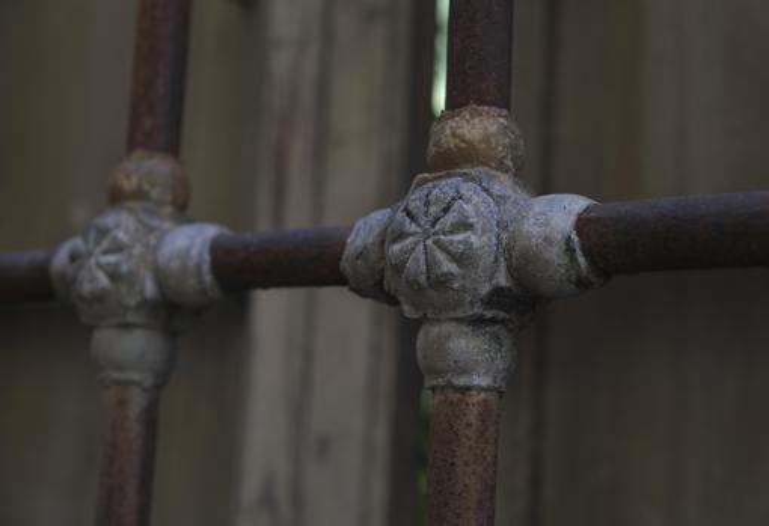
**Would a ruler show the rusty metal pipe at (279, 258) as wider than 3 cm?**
no

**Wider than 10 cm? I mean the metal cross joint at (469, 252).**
no

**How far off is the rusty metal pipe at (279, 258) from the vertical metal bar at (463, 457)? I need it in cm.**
around 11.2 cm

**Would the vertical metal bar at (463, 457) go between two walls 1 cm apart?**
no

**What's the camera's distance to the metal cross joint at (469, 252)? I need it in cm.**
around 58.0 cm

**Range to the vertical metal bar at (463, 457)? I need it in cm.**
around 58.0 cm

